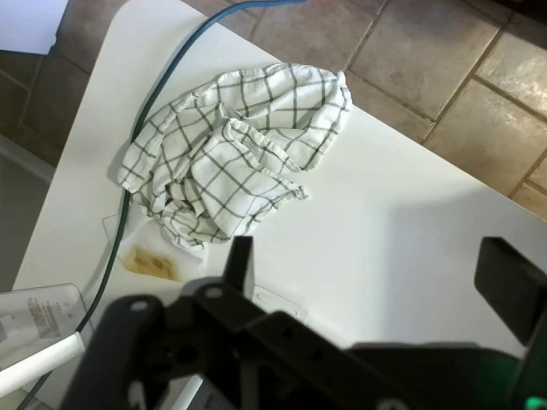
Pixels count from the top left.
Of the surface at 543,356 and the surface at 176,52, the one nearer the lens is the surface at 543,356.
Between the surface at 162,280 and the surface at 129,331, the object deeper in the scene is the surface at 162,280.
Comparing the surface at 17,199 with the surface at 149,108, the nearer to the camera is the surface at 149,108.
